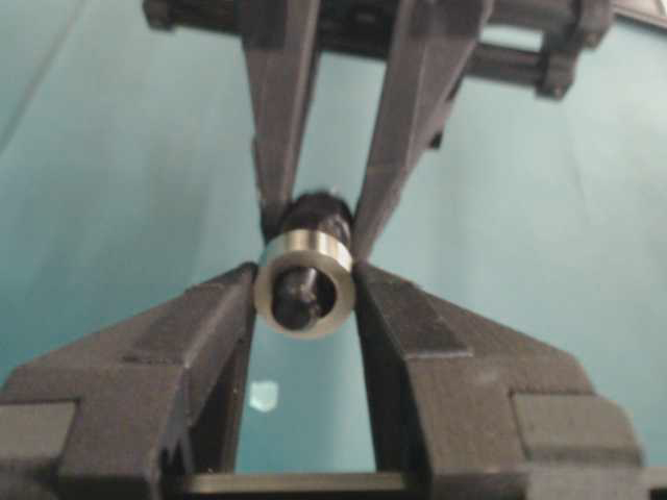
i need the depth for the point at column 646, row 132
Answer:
43.4 cm
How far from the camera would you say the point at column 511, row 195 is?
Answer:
36.0 cm
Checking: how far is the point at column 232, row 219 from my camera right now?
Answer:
30.2 cm
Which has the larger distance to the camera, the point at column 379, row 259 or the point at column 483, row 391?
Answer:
the point at column 379, row 259
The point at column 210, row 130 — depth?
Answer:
33.4 cm
